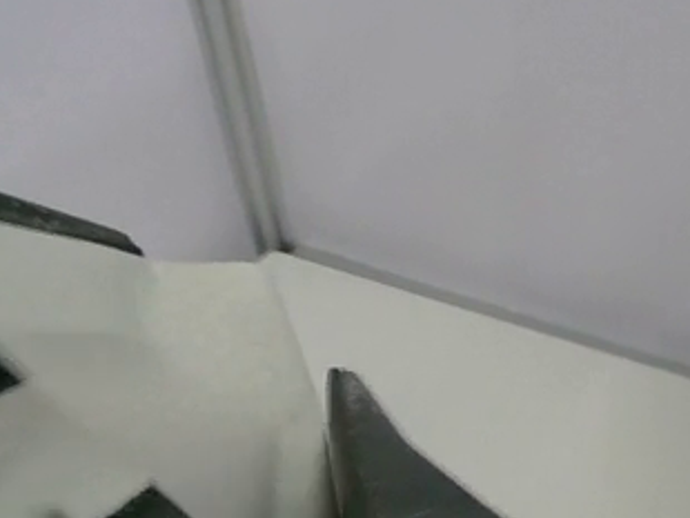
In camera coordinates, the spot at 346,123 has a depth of 76.4 centimeters.
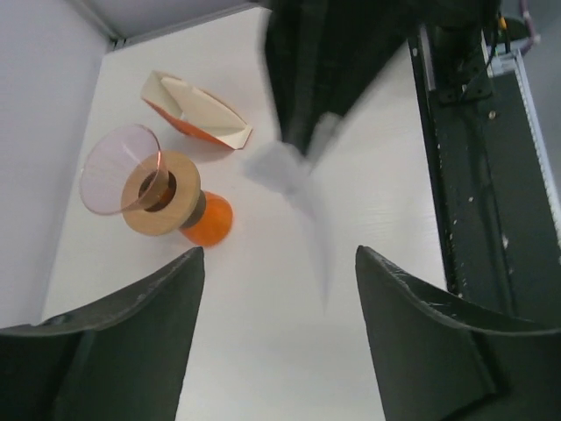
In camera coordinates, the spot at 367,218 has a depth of 49.6 centimeters.
